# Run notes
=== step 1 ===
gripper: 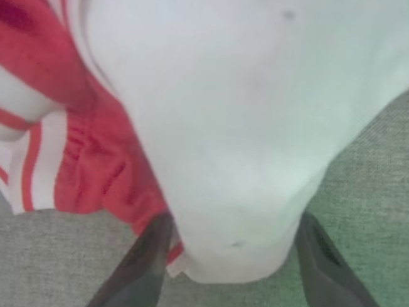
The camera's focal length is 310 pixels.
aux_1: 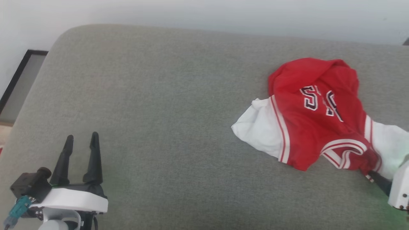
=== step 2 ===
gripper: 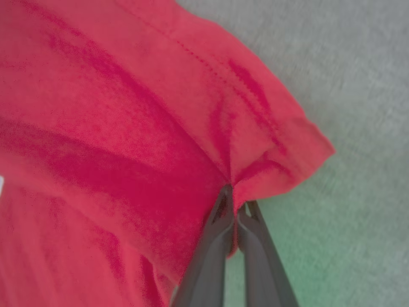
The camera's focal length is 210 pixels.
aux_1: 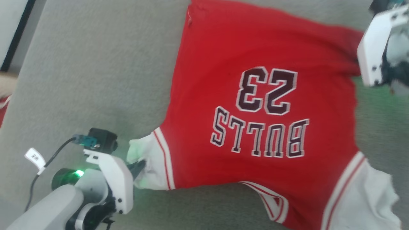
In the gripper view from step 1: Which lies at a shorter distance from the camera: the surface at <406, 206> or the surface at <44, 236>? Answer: the surface at <406, 206>
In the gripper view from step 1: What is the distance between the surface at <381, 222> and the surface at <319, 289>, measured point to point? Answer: ~48 millimetres
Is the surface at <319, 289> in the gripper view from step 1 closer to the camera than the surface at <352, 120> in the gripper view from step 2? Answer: yes
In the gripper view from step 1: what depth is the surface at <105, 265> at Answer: ~130 millimetres
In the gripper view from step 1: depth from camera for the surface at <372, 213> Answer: ~111 millimetres
